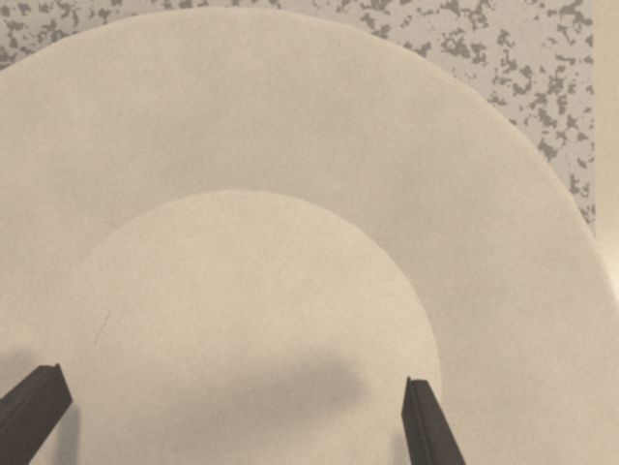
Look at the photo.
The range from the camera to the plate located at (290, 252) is 13 cm.
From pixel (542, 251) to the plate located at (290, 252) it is 8 cm.
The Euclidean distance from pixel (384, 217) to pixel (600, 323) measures 7 cm.
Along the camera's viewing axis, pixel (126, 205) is 12 cm out.
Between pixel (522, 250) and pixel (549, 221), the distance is 1 cm.
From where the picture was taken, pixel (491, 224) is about 12 cm away.
